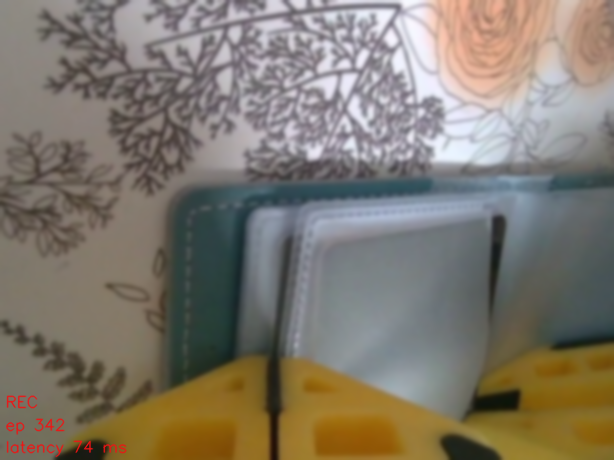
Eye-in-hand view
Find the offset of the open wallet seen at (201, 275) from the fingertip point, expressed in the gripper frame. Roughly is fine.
Travel 1cm left, 2cm up and 0cm forward.
